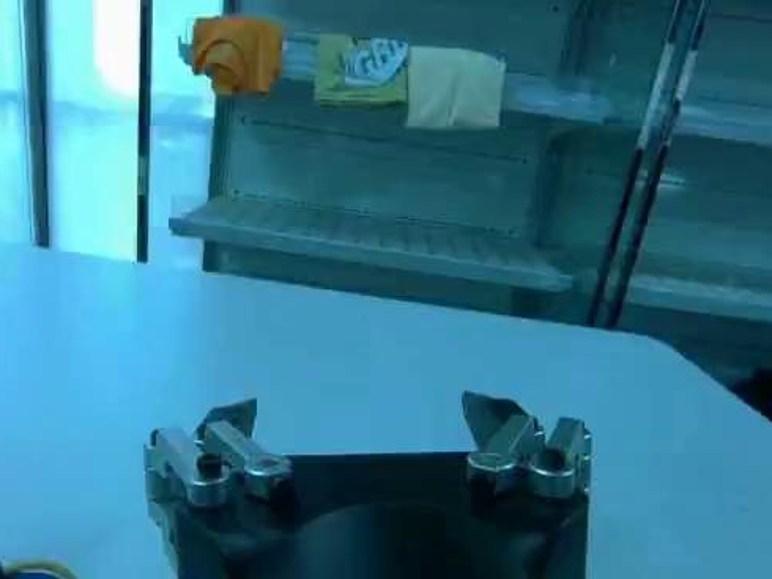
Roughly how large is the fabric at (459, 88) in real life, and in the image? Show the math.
Actual span ≈ 18.9 cm
Edge pixels: (408, 87), (501, 90)
Apparent span = sqrt((501 - 408)^2 + (90 - 87)^2) = 93 px
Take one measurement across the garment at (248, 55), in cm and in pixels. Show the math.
Actual span ≈ 18.0 cm
Edge pixels: (194, 55), (281, 55)
Apparent span = 281 - 194 = 87 px
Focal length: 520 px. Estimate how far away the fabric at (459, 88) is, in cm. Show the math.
Depth = focal length * actual span / apparent span = 520 * 18.9 / 93 = 105.7 cm
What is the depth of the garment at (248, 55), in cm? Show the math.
Depth = focal length * actual span / apparent span = 520 * 18.0 / 87 = 107.6 cm
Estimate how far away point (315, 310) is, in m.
0.558
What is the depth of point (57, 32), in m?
1.673
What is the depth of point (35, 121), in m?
1.761
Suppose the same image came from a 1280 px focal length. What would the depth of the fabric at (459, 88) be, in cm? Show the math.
Depth = focal length * actual span / apparent span = 1280 * 18.9 / 93 = 260.1 cm
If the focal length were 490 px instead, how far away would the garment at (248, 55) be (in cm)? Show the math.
Depth = focal length * actual span / apparent span = 490 * 18.0 / 87 = 101.4 cm
